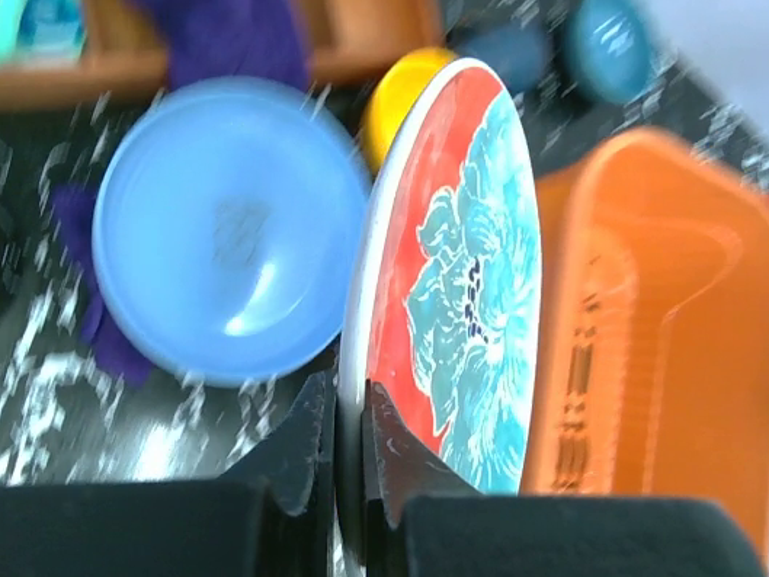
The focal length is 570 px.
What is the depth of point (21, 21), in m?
0.304
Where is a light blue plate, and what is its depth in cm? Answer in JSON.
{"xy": [233, 202], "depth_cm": 39.7}
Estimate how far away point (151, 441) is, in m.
0.390
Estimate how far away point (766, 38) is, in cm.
62.5
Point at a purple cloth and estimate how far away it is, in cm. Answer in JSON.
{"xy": [223, 13], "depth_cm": 33.4}
